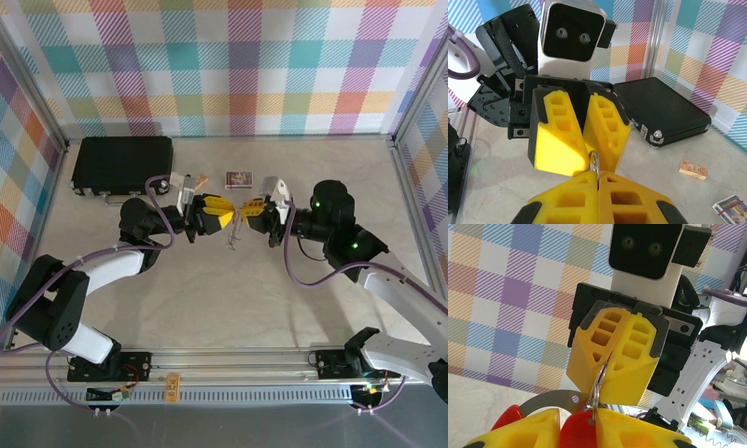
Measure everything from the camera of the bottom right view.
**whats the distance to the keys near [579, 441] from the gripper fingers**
~1.5 cm.

